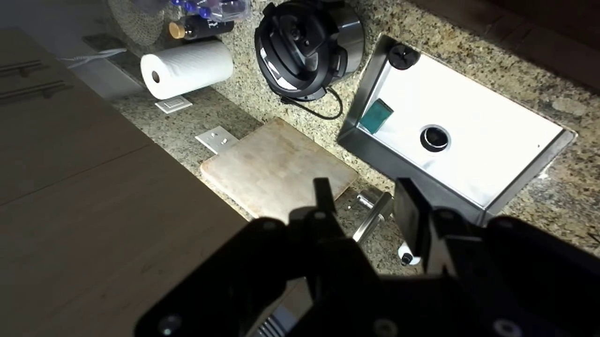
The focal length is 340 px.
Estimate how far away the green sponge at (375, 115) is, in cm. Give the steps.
Physical size: about 10.8 cm
Opposite edges: (365, 128), (385, 104)
Size in the image = sqrt((385 - 365)^2 + (128 - 104)^2) = 31 px
Distance from the camera = focal length * physical size / size in the image = 340 * 10.8 / 31 = 118.5 cm
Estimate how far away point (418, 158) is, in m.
1.184
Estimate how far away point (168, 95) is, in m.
1.198
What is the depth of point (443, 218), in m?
0.125
